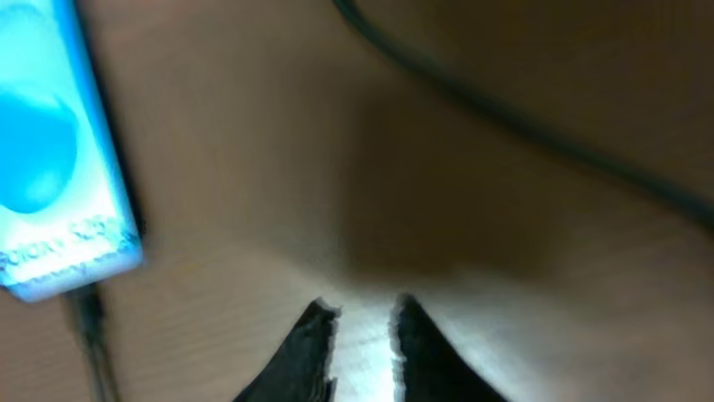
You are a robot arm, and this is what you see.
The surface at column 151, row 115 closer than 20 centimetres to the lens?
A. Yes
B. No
A.
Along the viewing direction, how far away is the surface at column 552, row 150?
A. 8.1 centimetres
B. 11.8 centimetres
B.
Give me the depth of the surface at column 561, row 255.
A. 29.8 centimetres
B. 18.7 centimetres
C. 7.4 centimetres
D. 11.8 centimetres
D.
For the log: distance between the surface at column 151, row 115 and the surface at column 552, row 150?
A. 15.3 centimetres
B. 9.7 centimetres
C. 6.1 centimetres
A.
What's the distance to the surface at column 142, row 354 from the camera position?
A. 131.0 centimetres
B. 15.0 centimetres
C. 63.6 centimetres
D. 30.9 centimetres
B.
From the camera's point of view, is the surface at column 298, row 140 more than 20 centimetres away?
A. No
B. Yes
A.
